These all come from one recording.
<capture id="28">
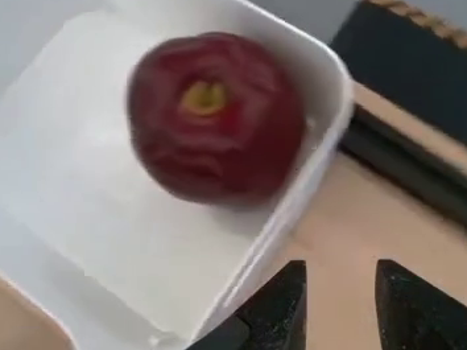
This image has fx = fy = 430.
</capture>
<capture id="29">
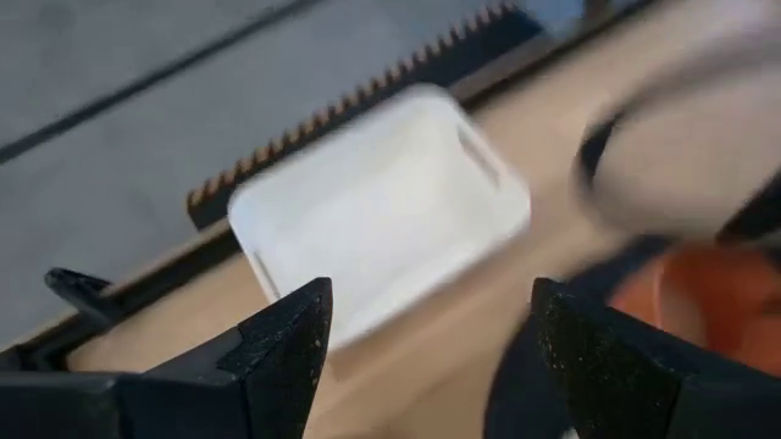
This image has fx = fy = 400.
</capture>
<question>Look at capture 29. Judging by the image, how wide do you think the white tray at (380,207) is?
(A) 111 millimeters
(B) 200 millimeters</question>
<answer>(B)</answer>
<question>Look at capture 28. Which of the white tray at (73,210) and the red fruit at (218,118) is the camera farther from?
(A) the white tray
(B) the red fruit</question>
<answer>(A)</answer>
